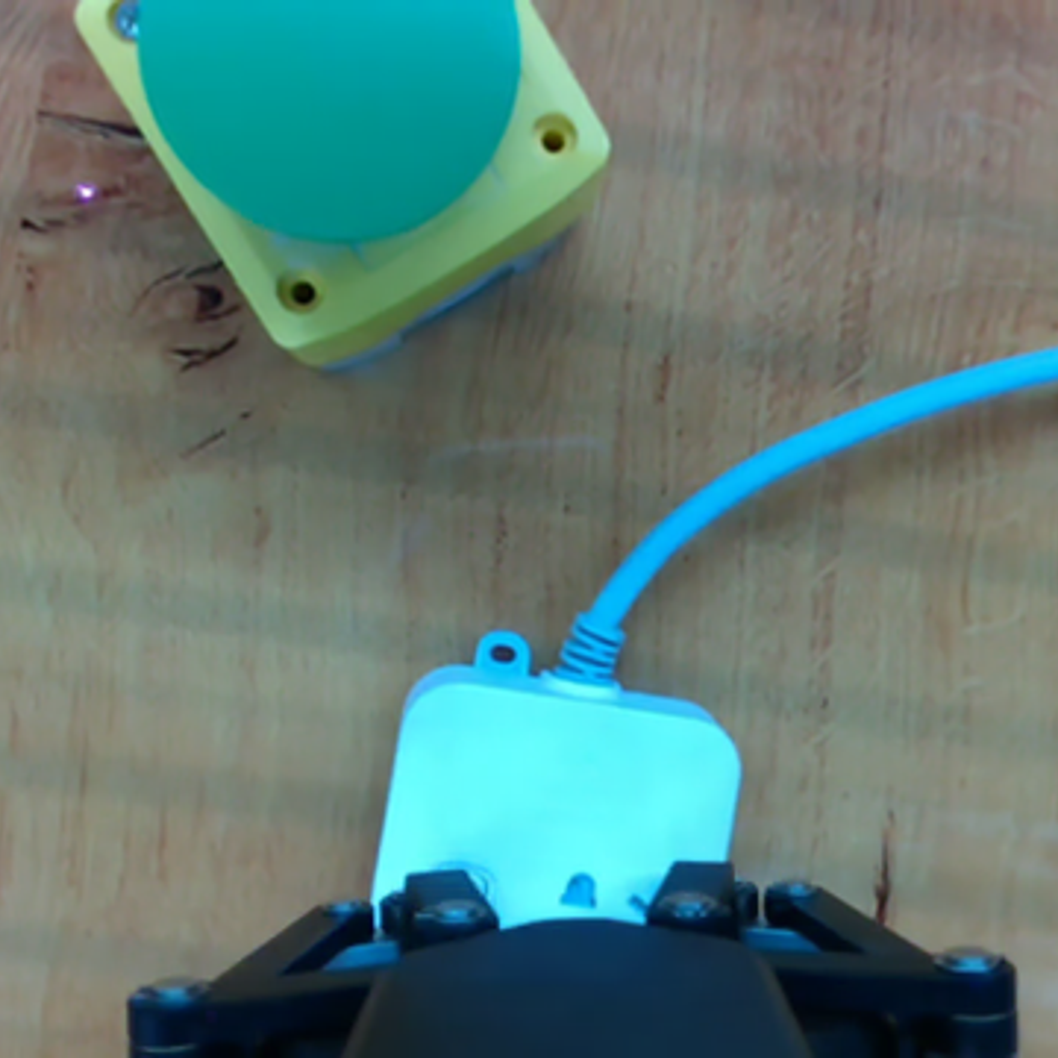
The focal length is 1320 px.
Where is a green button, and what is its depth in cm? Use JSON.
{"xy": [330, 101], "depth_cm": 20.9}
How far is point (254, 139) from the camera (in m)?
0.208
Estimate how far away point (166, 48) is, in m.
0.203
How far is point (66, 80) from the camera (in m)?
0.290
